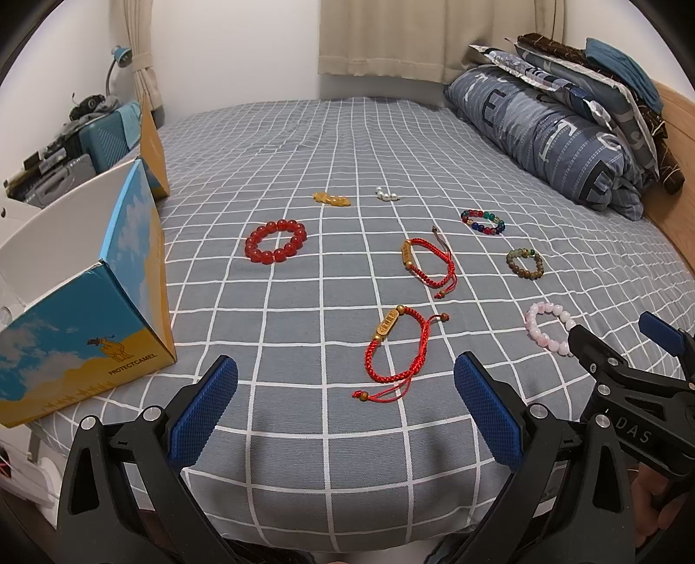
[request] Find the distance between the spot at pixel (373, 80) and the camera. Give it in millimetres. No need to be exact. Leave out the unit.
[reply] 940
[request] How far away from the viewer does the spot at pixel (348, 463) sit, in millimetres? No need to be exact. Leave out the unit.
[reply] 134
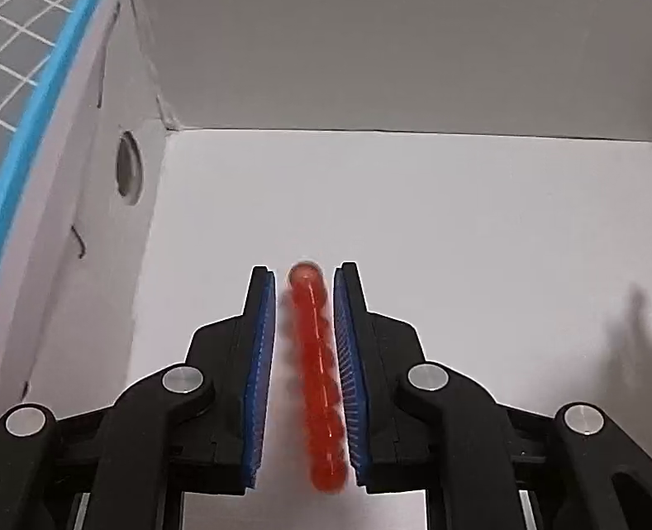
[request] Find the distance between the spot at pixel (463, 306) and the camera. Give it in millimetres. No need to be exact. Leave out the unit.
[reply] 232
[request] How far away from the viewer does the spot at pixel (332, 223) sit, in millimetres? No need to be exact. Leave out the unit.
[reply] 248
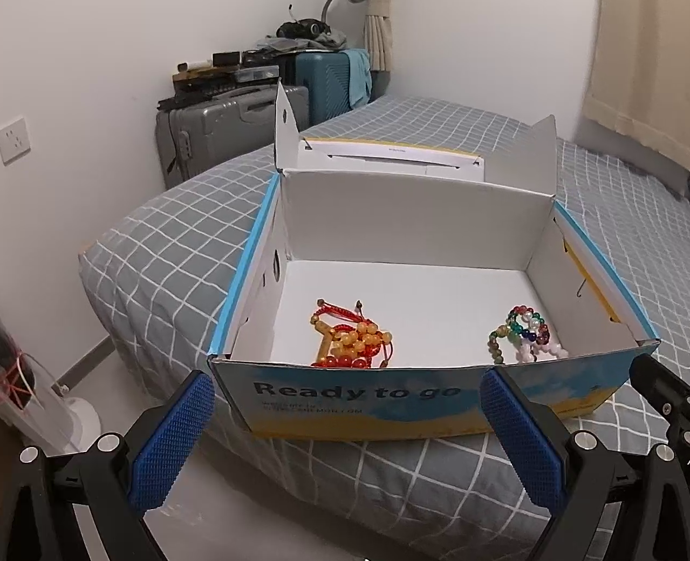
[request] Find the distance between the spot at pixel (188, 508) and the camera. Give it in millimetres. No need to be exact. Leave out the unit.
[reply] 603
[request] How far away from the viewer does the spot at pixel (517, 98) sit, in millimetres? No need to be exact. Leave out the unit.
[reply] 1049
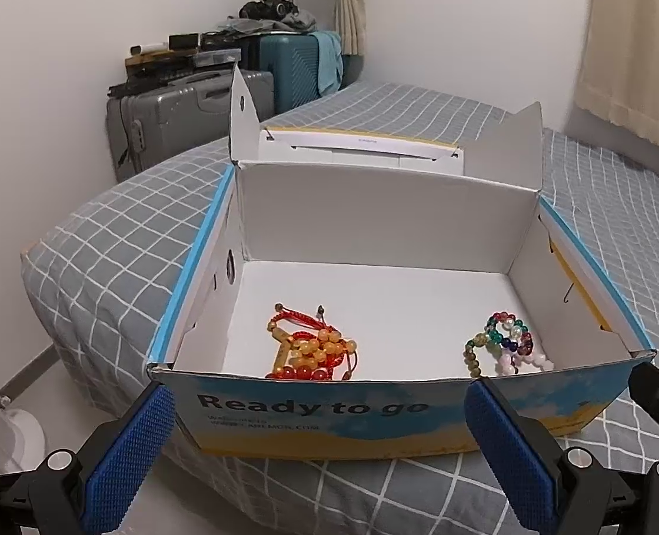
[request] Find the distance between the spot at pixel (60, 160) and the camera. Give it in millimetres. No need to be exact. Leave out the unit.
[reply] 705
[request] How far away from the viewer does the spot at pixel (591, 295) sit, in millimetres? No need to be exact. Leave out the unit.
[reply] 262
